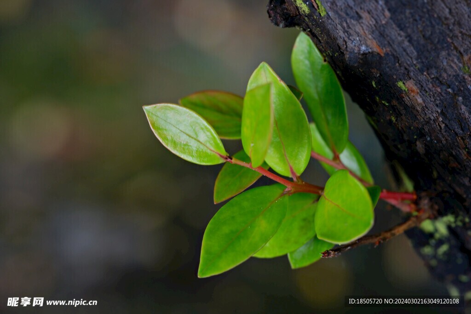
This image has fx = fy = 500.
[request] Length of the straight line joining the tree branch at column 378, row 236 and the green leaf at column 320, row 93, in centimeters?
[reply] Between the tree branch at column 378, row 236 and the green leaf at column 320, row 93, the distance is 6.6cm.
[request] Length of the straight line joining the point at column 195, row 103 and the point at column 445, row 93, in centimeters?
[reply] Between the point at column 195, row 103 and the point at column 445, row 93, the distance is 9.2cm.
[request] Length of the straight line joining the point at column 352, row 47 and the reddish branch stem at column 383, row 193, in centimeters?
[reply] Between the point at column 352, row 47 and the reddish branch stem at column 383, row 193, the distance is 7.7cm.
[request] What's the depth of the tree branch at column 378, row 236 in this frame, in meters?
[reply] In this image, the depth of the tree branch at column 378, row 236 is roughly 0.210m.
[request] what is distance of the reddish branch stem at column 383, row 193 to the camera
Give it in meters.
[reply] The camera sees the reddish branch stem at column 383, row 193 at a depth of 0.217m.
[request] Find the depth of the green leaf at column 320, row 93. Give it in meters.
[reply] From the lens, the green leaf at column 320, row 93 is about 0.198m away.
